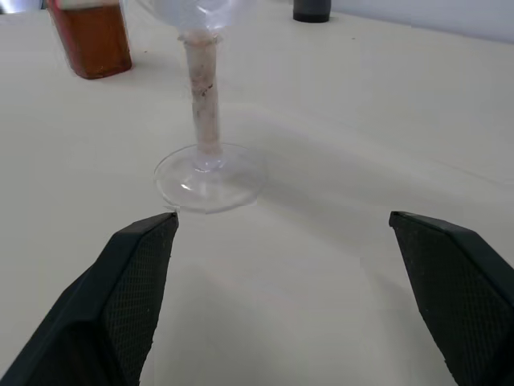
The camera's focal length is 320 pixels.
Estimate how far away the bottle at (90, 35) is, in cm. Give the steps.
True size ≈ 5.7 cm
Opposite edges: (62, 41), (124, 29)
Size in the image = sqrt((124 - 62)^2 + (41 - 29)^2) = 63 px
Depth = focal length * true size / size in the image = 320 * 5.7 / 63 = 29.0 cm
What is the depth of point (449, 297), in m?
0.07
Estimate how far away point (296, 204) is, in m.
0.18
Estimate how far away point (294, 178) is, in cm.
19.7
